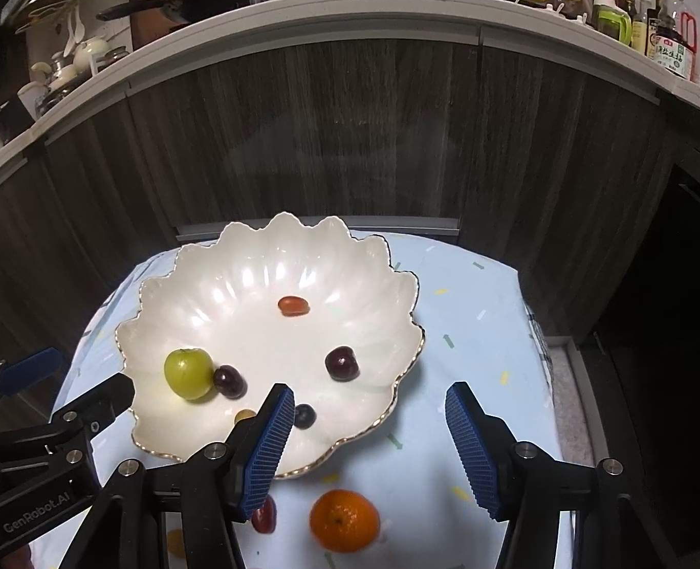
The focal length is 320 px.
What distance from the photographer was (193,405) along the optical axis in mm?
250

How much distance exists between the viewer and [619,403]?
46.3cm

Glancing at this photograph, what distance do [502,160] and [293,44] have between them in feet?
1.198

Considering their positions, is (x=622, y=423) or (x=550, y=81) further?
(x=622, y=423)

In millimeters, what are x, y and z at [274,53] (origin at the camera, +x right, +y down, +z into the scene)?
(-114, -336, 360)

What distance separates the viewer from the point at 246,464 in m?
0.070

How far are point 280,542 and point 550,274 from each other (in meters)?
0.668

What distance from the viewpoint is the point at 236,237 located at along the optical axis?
347 millimetres

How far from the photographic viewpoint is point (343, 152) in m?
0.469

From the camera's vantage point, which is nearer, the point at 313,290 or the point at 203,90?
the point at 313,290

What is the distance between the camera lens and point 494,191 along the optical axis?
0.477m

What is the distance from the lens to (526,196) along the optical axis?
472mm

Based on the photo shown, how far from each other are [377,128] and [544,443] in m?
0.451

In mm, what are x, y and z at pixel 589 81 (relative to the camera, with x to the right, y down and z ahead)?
(355, -324, 300)

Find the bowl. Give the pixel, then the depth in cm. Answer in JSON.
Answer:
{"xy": [201, 281], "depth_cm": 32.9}

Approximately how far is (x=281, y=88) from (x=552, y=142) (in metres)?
0.428

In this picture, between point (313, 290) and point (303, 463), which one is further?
point (313, 290)

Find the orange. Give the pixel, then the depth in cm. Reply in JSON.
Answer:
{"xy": [345, 521], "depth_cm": 15.6}

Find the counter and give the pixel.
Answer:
(433,15)

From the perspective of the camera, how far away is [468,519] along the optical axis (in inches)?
6.62
